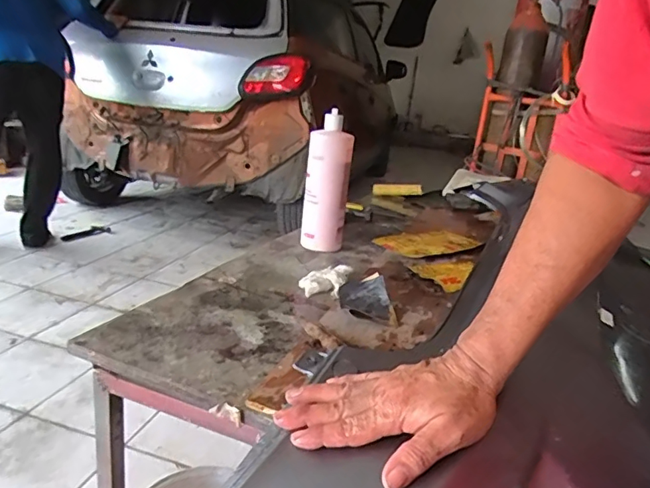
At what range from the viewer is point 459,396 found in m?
0.406

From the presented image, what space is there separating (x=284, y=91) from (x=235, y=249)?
2.692 feet

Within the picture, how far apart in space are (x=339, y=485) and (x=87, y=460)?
1.059 m

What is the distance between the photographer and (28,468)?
3.808 ft

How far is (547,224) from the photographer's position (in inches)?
16.80

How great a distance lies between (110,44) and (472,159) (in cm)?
193.2

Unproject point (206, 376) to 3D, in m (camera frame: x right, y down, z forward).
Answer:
(-0.126, 0.141, 0.542)

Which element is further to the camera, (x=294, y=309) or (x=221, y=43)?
(x=221, y=43)

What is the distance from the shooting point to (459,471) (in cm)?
38.7

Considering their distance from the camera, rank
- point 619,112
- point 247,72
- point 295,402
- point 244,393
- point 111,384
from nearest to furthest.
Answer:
point 619,112 → point 295,402 → point 244,393 → point 111,384 → point 247,72

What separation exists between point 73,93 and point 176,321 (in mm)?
2321

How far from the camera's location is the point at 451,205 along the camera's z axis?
135.9 centimetres

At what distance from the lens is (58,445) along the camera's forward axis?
48.81 inches

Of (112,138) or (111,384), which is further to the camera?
(112,138)

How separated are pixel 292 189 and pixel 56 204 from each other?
48.77 inches

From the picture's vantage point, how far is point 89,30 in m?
2.367

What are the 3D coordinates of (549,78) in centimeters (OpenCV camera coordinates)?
(114.7, -84.6, 260.3)

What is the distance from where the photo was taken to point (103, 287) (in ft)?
6.658

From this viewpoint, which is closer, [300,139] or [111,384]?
[111,384]

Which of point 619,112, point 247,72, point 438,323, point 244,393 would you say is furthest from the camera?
point 247,72

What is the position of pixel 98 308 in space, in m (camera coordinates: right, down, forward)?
(-0.831, 0.237, 1.870)

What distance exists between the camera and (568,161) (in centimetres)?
42.4

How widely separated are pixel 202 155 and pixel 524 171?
64.78 inches
